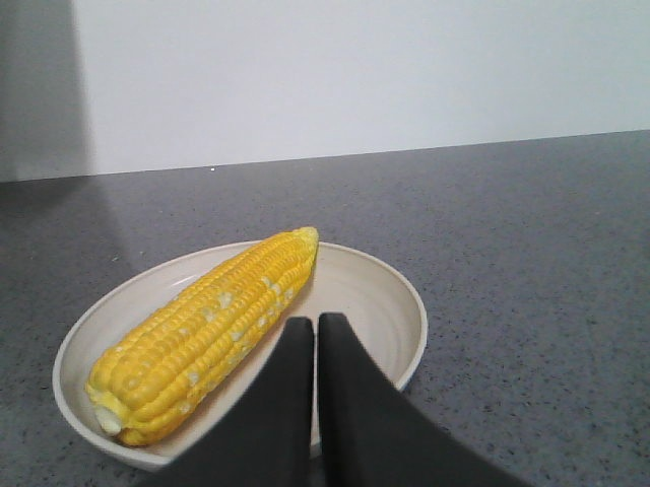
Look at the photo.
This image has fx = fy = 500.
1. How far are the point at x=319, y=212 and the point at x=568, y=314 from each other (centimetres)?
23.5cm
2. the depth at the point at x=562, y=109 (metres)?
0.658m
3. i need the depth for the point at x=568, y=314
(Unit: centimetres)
30.6cm
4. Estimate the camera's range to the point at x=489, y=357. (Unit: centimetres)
27.3cm
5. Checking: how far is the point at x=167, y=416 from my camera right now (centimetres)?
22.0cm
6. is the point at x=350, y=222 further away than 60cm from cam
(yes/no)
No
